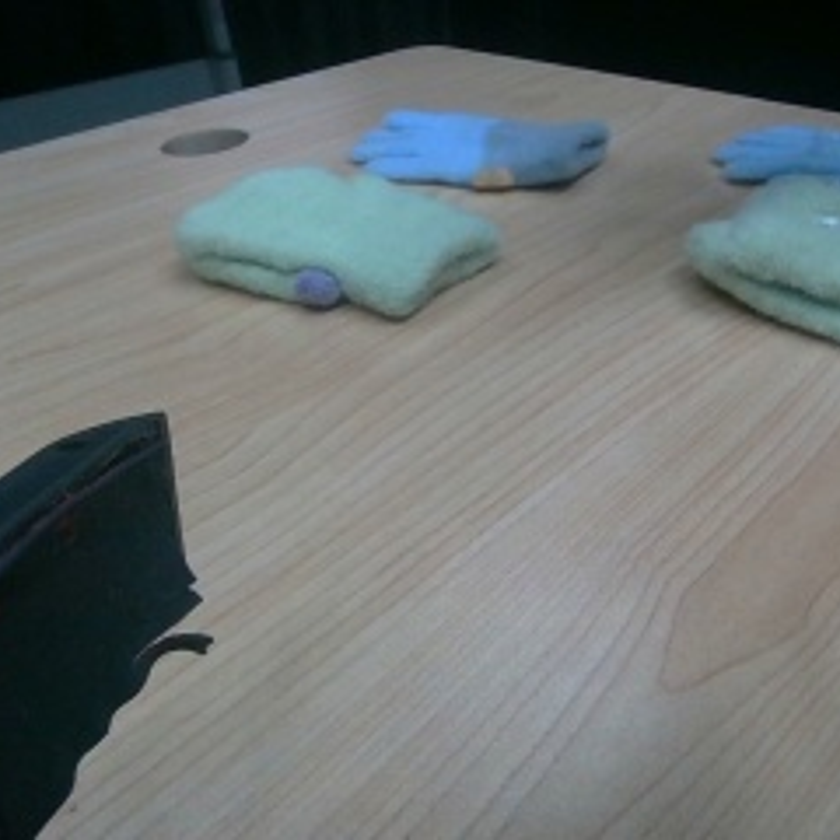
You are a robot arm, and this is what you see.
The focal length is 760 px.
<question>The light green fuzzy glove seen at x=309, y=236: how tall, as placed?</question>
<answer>It stands 2.5 cm high.</answer>
